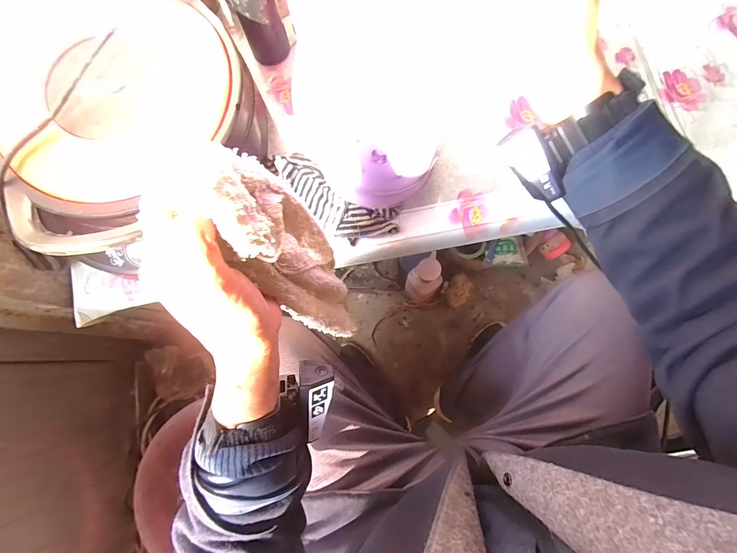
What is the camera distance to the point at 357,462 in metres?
0.44

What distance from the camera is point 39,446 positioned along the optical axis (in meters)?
0.59

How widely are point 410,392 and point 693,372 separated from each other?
0.66m

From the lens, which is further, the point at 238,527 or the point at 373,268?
the point at 373,268

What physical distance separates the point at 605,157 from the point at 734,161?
51.0cm

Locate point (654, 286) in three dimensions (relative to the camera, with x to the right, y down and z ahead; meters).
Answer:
(0.225, 0.008, 0.271)

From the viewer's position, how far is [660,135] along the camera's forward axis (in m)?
0.26

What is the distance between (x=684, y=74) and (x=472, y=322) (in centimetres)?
60.5

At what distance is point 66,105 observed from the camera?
429mm

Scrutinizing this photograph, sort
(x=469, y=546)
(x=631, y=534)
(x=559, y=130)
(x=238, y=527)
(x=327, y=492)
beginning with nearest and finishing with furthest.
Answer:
(x=631, y=534)
(x=469, y=546)
(x=238, y=527)
(x=559, y=130)
(x=327, y=492)

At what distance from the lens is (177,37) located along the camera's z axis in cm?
45.1

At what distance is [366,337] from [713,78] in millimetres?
801

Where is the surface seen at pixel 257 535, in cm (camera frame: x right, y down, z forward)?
(-8.3, 19.3, 25.8)

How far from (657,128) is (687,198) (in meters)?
0.06

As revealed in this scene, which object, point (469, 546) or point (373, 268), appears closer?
point (469, 546)

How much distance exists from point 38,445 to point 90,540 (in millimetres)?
207

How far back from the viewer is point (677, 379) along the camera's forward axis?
0.26 m

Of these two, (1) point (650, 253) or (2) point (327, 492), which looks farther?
(2) point (327, 492)

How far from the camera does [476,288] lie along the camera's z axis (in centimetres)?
91.5

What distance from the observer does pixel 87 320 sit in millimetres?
526

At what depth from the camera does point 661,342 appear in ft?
0.94

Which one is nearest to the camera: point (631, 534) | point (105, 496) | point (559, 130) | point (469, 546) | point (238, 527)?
point (631, 534)

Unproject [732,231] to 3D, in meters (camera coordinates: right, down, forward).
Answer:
(0.259, -0.032, 0.244)
